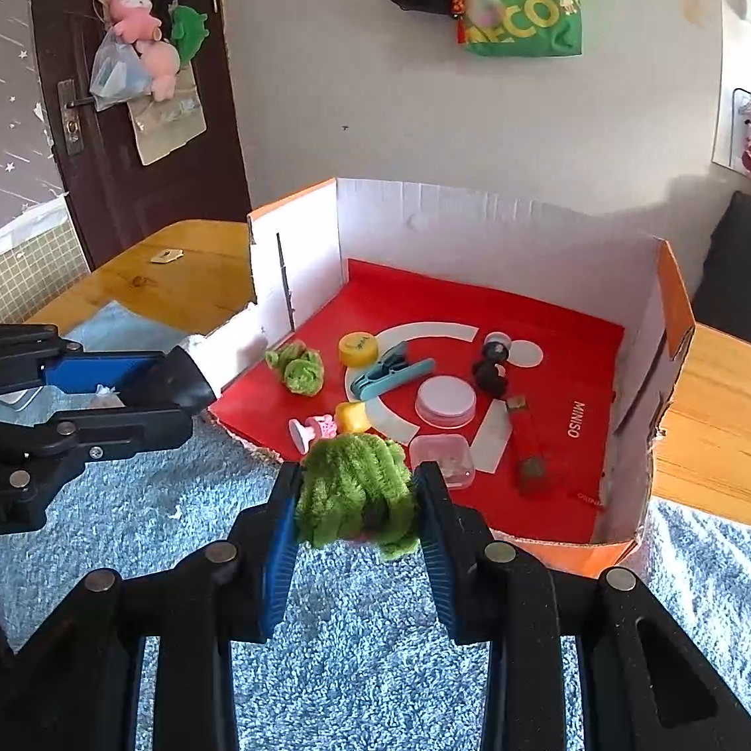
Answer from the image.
Work out how far the green fuzzy ball seen at (354, 490) is from the black roll seen at (191, 379). Answer in cm. Roughly is fine. Write numbers in words.
Eight centimetres

How wide is the green fuzzy ball seen at (354, 490), for grasping purposes, in cm? Roughly is fine. Write numbers in words.
Three centimetres

Which of the two, the black roll seen at (191, 379) or the box seen at (461, 225), is further from the camera?
The box

